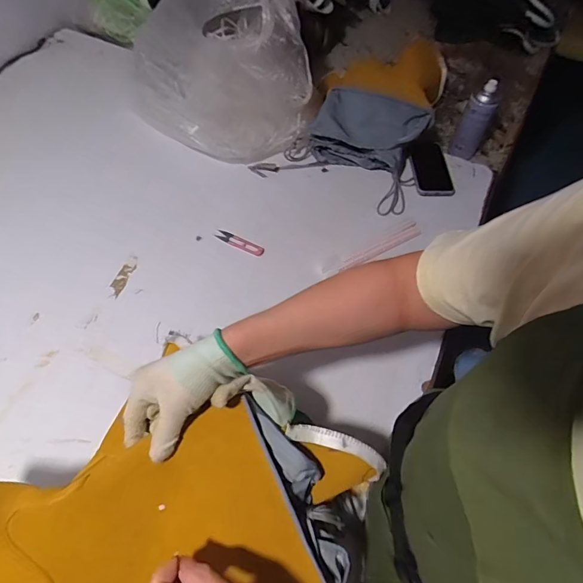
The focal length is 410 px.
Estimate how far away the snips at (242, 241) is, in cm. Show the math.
Edge pixels: (215, 232), (263, 254)
Physical size across the view ≈ 10.0 cm
Size in the image = √((263 - 215)² + (254 - 232)²) = 53 px
Distance = focal length · physical size / size in the image = 410 · 10.0 / 53 = 77.4 cm
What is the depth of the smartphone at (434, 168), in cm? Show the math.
Edge pixels: (422, 141), (437, 196)
Physical size across the view ≈ 12.0 cm
Size in the image = √((437 - 422)² + (196 - 141)²) = 57 px
Distance = focal length · physical size / size in the image = 410 · 12.0 / 57 = 86.3 cm
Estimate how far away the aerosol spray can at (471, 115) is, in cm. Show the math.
Edge pixels: (494, 78), (459, 158)
Physical size across the view ≈ 20.1 cm
Size in the image = √((494 - 459)² + (158 - 78)²) = 87 px
Distance = focal length · physical size / size in the image = 410 · 20.1 / 87 = 94.7 cm
